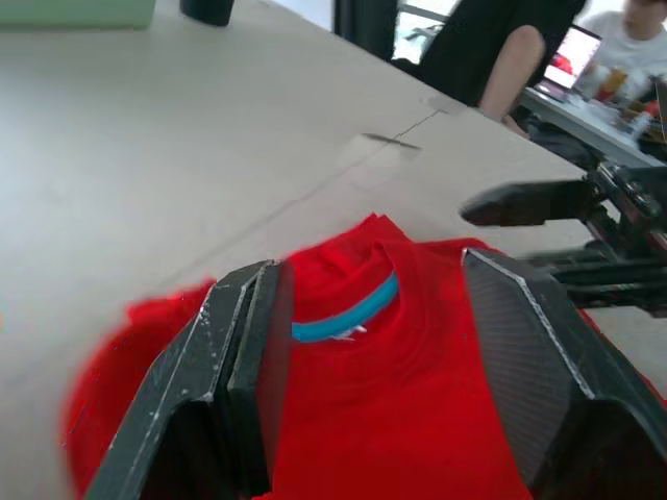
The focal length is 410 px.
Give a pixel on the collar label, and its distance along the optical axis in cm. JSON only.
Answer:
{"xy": [349, 332], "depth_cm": 18.2}

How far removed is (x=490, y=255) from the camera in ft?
0.298

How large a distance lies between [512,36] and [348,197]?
0.793m

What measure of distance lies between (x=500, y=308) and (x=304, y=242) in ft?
0.511

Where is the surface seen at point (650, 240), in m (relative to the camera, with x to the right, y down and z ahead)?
(0.122, -0.003, 0.156)

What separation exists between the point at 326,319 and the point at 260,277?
11.0 centimetres

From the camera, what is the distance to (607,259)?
0.541 feet

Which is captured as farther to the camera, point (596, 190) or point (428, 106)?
point (428, 106)

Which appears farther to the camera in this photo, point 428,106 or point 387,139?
point 428,106

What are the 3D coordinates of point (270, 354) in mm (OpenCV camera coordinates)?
(-10, 17, 66)

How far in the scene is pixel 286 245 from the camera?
0.218 m

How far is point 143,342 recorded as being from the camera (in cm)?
14.2

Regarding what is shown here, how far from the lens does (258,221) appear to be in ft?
0.745

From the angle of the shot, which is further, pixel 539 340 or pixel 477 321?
pixel 477 321

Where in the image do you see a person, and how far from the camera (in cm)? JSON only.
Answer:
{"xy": [499, 52], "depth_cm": 89.3}

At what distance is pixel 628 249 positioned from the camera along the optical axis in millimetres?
162

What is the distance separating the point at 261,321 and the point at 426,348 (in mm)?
134

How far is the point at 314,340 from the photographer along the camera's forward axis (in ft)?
0.571

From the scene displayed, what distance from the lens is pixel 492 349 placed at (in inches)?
3.21
